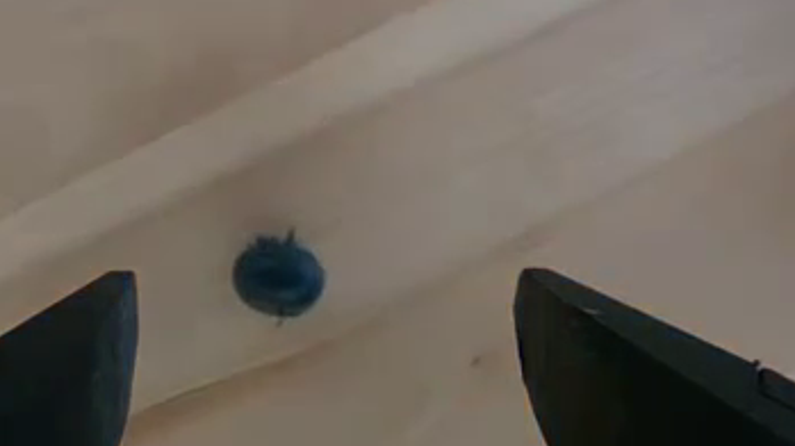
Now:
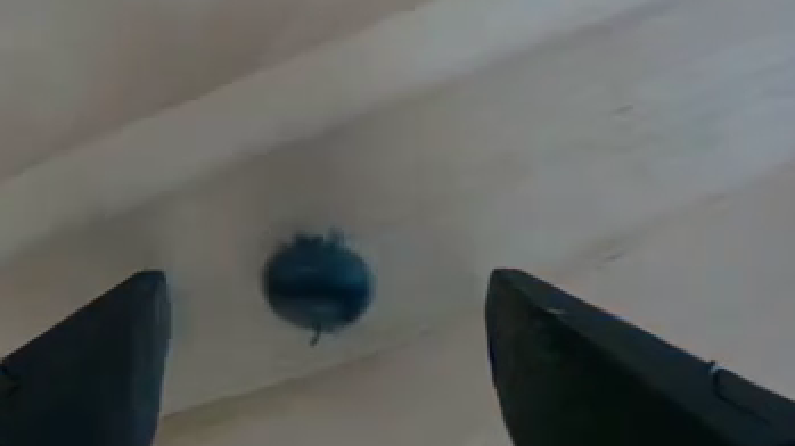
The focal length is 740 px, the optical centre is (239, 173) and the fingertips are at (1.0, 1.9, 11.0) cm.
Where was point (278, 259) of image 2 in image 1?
[243, 259]
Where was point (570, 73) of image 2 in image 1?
[483, 89]
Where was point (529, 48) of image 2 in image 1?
[446, 70]
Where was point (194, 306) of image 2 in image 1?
[168, 303]
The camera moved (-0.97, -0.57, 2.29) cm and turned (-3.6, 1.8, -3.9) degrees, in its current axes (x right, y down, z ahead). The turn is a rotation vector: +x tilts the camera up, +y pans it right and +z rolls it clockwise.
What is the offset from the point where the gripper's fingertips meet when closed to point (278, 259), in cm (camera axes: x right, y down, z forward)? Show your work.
In image 1: (243, 259)
Lens distortion: small
Without the rotation = (243, 259) rotated by (3.6, -1.8, 3.9) degrees = (216, 211)
Parallax in x = 216 - 278 = -62 px
Pixels from centre = 216 - 239 = -23 px
Depth = (focal length × move right - pixels from centre × move ahead) / parallax = (740 × (-0.97) - (-23) × 2.29) / (-62) = (-717.8 - (-52.67)) / (-62) = -665.13 / (-62) = 10.7 cm
Right of the camera = (x - centre x) × depth / focal length = (278 - 239) × 10.7 / 740 = 0.6 cm
Down from the camera = (y - centre y) × depth / focal length = (259 - 173) × 10.7 / 740 = 1.2 cm
From the fingertips = (right, down, depth) - fingertips = (0.6, 1.2, 10.7) - (1.0, 1.9, 11.0) = (-0.4, -0.7, -0.3) cm
Is that point where the fingertips would close? yes
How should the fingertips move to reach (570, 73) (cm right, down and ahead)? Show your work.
In image 1: (483, 89)
Lens distortion: small
Without the rotation = (483, 89) rotated by (3.6, -1.8, 3.9) degrees = (466, 59)
Parallax in x = 466 - 570 = -104 px
Pixels from centre = 466 - 239 = 227 px
Depth = (focal length × move right - pixels from centre × move ahead) / parallax = (740 × (-0.97) - 227 × 2.29) / (-104) = (-717.8 - 519.83) / (-104) = -1237.63 / (-104) = 11.9 cm
Right of the camera = (x - centre x) × depth / focal length = (570 - 239) × 11.9 / 740 = 5.3 cm
Down from the camera = (y - centre y) × depth / focal length = (73 - 173) × 11.9 / 740 = -1.6 cm
From the fingertips = (right, down, depth) - fingertips = (5.3, -1.6, 11.9) - (1.0, 1.9, 11.0) = (4.3, -3.5, 0.9) cm
Is that point where the fingertips would close? no
